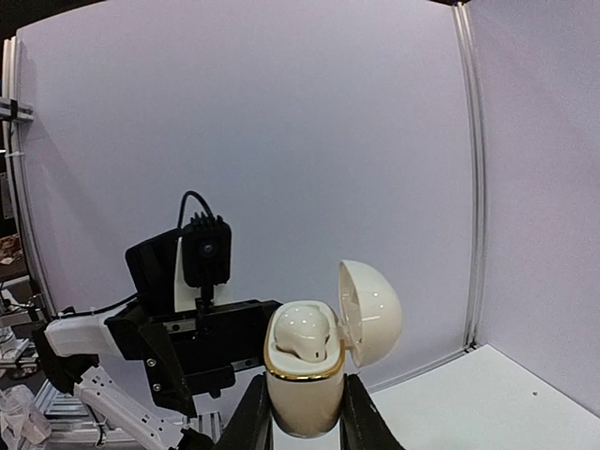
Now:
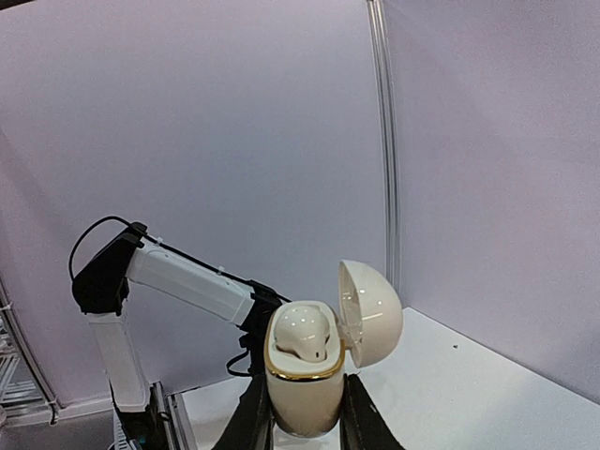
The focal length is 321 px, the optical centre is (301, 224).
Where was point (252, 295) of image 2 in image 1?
hidden
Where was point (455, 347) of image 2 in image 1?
[534, 394]
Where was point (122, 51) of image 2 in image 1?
[184, 57]
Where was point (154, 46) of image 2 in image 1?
[221, 52]
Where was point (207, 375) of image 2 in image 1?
hidden
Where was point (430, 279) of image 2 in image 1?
[514, 317]
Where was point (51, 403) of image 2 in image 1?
[99, 424]
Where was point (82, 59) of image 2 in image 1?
[139, 67]
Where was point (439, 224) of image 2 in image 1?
[530, 258]
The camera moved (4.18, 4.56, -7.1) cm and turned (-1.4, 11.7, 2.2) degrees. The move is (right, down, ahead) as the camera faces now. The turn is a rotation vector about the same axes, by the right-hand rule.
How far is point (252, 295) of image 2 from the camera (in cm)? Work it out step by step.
In image 1: hidden, so can't triangulate
Depth ≈ 43.5 cm
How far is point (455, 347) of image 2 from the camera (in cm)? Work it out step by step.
In image 1: (534, 394)
Lens distortion: too large to triangulate
Depth ≈ 71.1 cm
